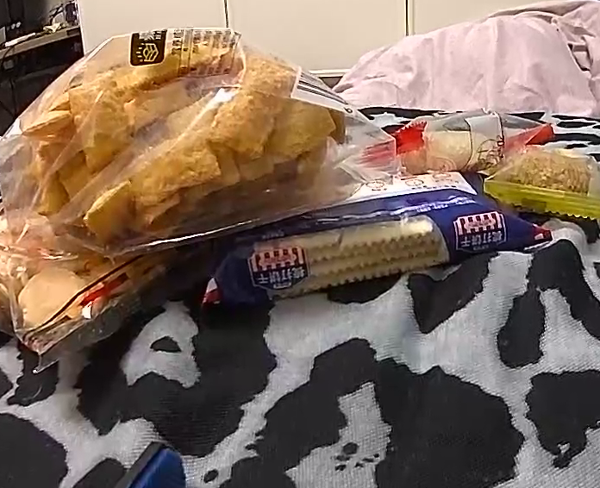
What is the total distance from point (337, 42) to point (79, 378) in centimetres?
123.0

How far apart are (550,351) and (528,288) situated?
2.7 centimetres

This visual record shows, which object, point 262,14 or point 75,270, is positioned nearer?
point 75,270

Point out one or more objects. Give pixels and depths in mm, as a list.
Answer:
- blue cracker pack (367,251): 174 mm
- pink pillow (531,57): 727 mm
- yellow-green bar (561,186): 184 mm

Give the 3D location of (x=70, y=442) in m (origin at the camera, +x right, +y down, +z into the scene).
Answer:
(-0.065, 0.052, 0.129)

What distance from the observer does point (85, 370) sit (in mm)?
156

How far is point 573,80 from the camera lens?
2.327 feet

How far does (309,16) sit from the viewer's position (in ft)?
4.032

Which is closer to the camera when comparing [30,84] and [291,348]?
[291,348]

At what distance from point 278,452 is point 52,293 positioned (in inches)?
3.37

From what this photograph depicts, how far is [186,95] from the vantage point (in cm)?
16.2

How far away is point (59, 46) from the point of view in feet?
4.854

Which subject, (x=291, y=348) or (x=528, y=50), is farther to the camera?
(x=528, y=50)

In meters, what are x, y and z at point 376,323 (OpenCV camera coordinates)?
(0.023, 0.024, 0.157)

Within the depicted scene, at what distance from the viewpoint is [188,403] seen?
138 millimetres

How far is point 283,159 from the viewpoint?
0.160 meters

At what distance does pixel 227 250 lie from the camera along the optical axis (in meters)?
0.171

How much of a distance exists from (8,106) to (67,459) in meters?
1.841
